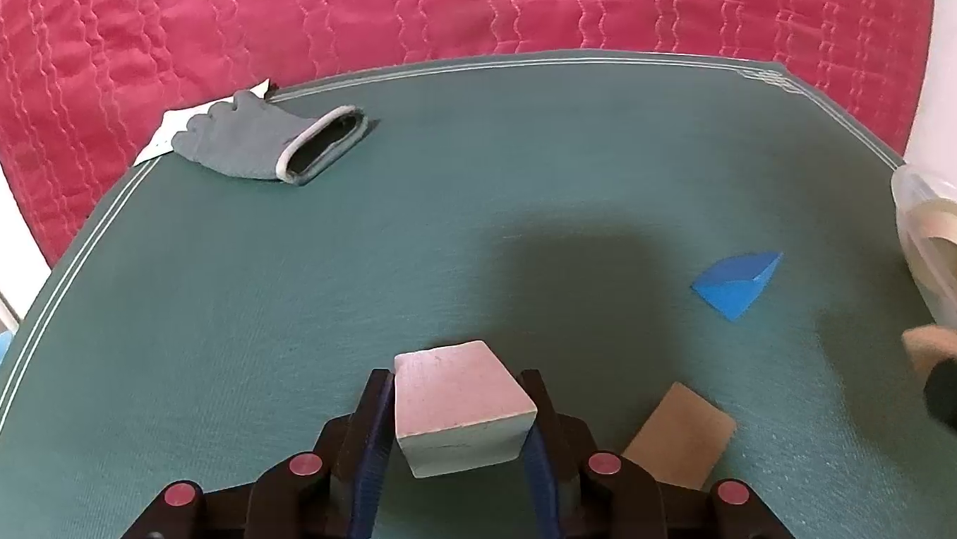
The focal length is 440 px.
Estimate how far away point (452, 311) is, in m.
0.18
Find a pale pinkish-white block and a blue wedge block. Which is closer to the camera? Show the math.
Pale pinkish-white block: pixel (456, 407), depth ≈ 9.6 cm
Blue wedge block: pixel (735, 281), depth ≈ 15.1 cm
Compare the depths: 9.6 < 15.1
Answer: pale pinkish-white block
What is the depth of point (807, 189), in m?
0.22
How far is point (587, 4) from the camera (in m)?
0.40
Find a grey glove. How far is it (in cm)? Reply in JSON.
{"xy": [266, 138], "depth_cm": 29.0}
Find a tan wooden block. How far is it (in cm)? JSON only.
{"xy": [679, 435], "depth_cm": 11.7}
